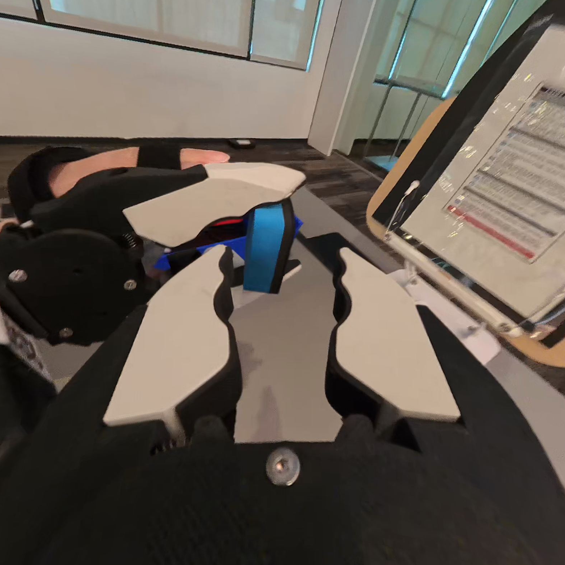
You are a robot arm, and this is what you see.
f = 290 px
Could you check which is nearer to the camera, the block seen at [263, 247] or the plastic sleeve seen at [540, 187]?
block
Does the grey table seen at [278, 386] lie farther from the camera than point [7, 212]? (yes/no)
no
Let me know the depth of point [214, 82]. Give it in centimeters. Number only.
253.0
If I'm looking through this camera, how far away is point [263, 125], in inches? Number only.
120.8
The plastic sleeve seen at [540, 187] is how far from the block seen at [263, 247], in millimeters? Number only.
375
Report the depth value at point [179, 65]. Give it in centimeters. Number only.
230.8
